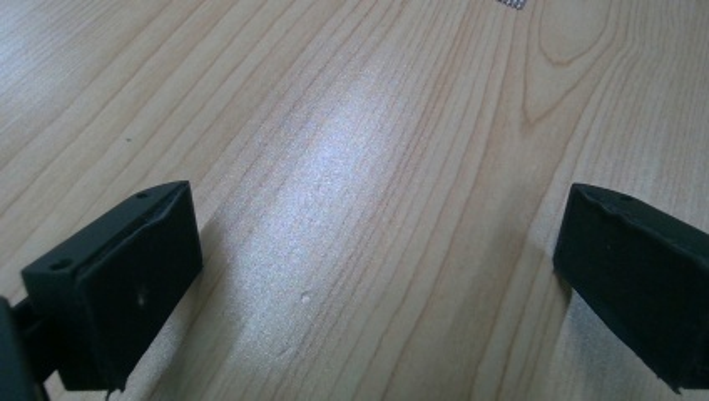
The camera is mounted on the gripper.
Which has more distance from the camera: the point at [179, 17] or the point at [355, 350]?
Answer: The point at [179, 17].
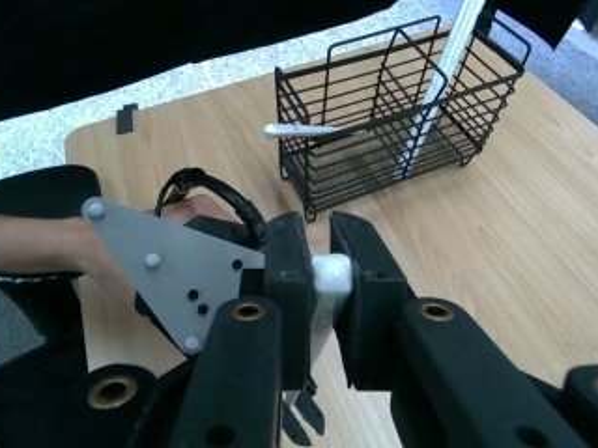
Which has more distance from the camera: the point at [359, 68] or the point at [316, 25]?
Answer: The point at [316, 25].
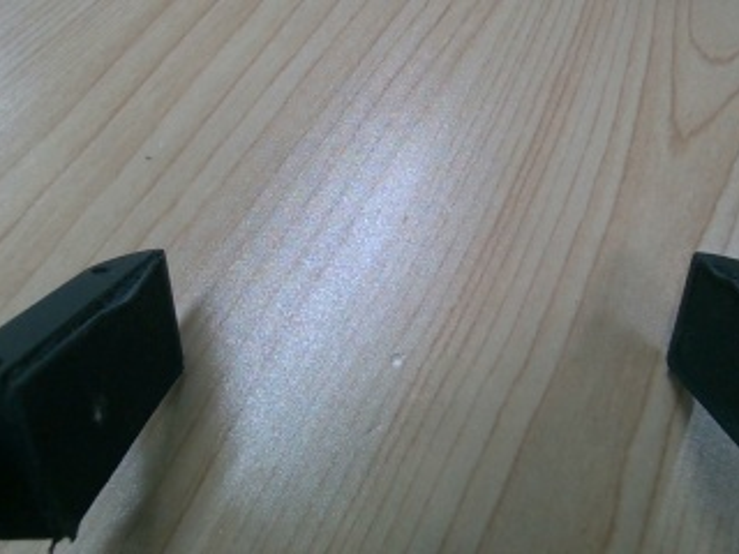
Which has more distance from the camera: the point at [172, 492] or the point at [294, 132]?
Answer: The point at [294, 132].
